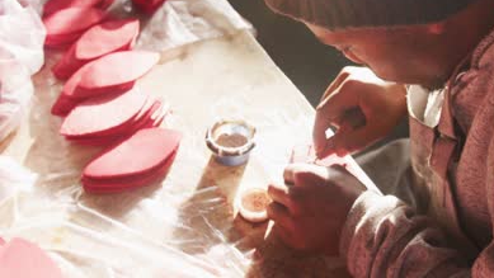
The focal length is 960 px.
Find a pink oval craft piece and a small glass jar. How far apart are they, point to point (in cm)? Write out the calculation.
Pink oval craft piece: pixel (135, 155), depth: about 110.0 cm
Small glass jar: pixel (231, 141), depth: about 113.4 cm
Offset across the image: about 10.9 cm
Depth offset = 113.4 - 110.0 = 3.4 cm
Straight-line distance = sqrt(offset across the image^2 + depth offset^2) = sqrt(10.9^2 + 3.4^2) = 11.4 cm
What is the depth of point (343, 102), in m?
1.117
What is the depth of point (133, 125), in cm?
114.3
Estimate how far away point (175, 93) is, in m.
1.212
